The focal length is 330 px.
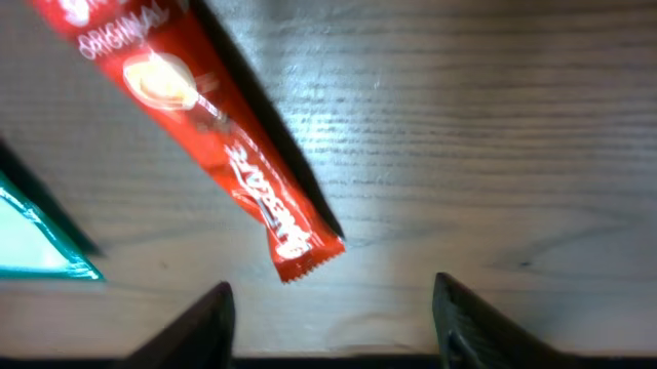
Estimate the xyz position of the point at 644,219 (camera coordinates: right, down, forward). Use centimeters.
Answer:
(14.1, 1.6, 14.6)

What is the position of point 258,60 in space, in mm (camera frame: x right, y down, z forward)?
(-19, -34, 93)

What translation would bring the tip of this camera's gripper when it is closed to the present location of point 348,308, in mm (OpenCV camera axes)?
(15, 46, 120)

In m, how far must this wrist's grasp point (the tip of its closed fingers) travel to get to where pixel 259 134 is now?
0.053

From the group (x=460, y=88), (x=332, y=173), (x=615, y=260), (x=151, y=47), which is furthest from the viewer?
(x=615, y=260)

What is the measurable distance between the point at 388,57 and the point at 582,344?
12.14 inches

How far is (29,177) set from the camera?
126 millimetres

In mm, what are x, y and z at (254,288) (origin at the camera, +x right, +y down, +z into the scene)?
(-42, 62, 195)

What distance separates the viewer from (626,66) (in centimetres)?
9.4

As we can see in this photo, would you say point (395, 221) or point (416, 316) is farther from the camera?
point (416, 316)

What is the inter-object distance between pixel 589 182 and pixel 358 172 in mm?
91

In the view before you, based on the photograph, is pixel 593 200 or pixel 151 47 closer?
pixel 151 47

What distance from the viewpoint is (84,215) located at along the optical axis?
0.473 feet

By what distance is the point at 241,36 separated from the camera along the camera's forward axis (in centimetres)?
8.8

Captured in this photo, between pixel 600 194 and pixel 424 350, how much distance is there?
200 millimetres

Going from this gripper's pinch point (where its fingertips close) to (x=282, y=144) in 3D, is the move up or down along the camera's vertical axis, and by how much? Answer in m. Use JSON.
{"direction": "up", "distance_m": 0.048}

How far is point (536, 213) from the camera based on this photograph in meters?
0.143

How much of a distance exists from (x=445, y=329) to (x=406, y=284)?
0.111 m

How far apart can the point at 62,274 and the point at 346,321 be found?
0.549ft

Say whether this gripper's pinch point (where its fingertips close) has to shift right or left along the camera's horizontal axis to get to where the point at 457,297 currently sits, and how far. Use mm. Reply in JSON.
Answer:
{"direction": "right", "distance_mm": 31}

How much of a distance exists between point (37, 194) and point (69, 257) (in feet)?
0.113

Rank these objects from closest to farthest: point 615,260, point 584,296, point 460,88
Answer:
point 460,88 < point 615,260 < point 584,296

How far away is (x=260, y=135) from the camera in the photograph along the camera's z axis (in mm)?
101

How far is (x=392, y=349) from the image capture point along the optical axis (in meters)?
0.275

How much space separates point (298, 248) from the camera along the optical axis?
14.0 cm

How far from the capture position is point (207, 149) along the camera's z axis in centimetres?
10.1

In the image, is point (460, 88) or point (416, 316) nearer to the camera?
point (460, 88)
